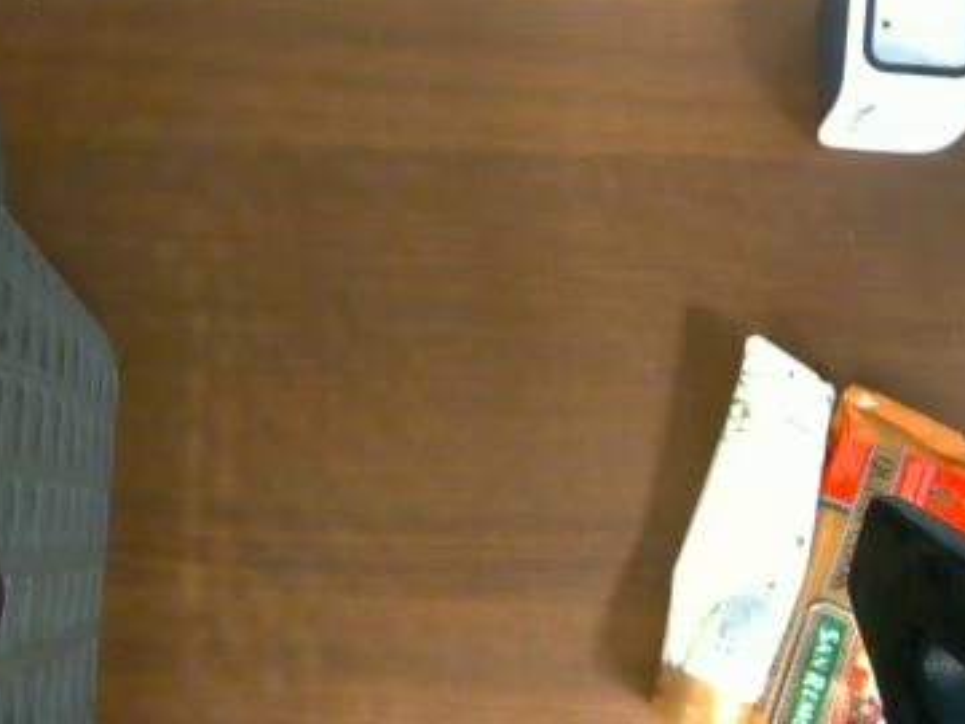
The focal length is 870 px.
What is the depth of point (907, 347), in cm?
54.4
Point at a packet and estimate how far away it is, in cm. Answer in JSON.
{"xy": [741, 564], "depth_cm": 46.9}
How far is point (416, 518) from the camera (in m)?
0.513
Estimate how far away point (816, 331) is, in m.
0.547
